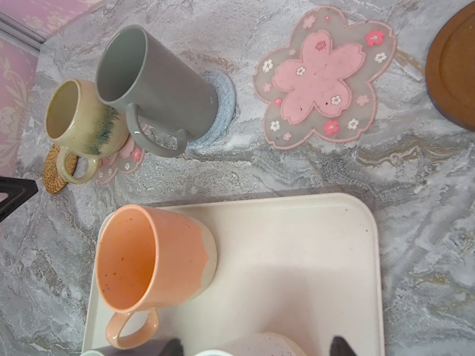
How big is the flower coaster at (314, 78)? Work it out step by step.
True size ~ 14.1 cm
Opposite edges: (298, 145), (341, 12)
Size in the image = sqrt((341 - 298)**2 + (145 - 12)**2) = 140 px
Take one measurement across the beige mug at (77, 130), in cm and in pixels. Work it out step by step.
True size ~ 11.2 cm
Opposite edges: (49, 102), (104, 157)
Size in the image = sqrt((104 - 49)**2 + (157 - 102)**2) = 78 px
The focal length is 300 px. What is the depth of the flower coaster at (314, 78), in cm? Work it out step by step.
Distance = focal length * true size / size in the image = 300 * 14.1 / 140 = 30.2 cm
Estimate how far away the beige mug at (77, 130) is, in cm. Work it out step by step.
Distance = focal length * true size / size in the image = 300 * 11.2 / 78 = 43.1 cm
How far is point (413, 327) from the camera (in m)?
0.230
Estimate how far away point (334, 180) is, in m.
0.286
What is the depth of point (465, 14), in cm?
24.8
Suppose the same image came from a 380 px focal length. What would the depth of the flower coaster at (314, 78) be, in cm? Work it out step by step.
Distance = focal length * true size / size in the image = 380 * 14.1 / 140 = 38.3 cm
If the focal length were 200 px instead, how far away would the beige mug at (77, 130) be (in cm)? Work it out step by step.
Distance = focal length * true size / size in the image = 200 * 11.2 / 78 = 28.7 cm
